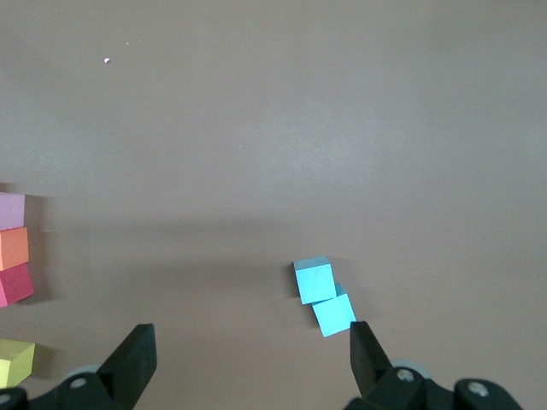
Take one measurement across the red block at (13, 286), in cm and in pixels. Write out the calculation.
Real span ≈ 5.8 cm
Endpoints: (8, 269), (18, 301)
Span in pixels = √((18 − 8)² + (301 − 269)²) = 34 px
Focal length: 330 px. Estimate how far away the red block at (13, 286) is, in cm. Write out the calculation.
Depth = focal length × real span ÷ span in pixels = 330 × 5.8 ÷ 34 = 56.3 cm
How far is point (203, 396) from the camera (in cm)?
61.7
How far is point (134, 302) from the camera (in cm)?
60.0
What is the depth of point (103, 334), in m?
0.604
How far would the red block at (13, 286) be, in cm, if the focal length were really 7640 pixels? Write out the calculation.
Depth = focal length × real span ÷ span in pixels = 7640 × 5.8 ÷ 34 = 1303.3 cm
